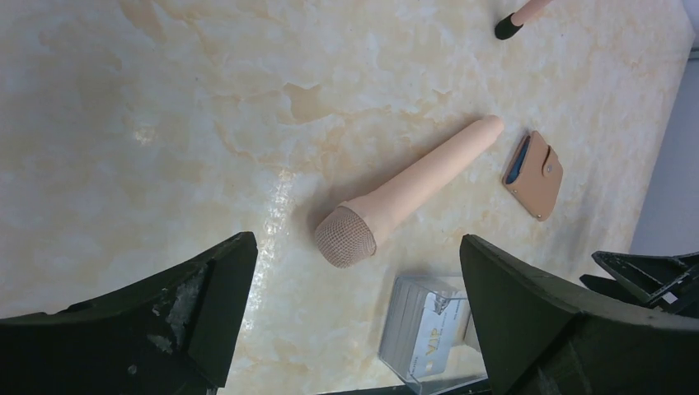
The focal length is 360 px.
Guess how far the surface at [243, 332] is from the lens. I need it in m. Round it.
About 0.28 m.
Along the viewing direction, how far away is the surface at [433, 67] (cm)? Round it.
About 34 cm.
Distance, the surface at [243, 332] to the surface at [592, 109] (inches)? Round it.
About 22 in.
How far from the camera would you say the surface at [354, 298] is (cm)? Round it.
About 33 cm.
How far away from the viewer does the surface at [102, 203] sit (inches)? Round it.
About 8 in.
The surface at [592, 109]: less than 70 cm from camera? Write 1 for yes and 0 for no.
1
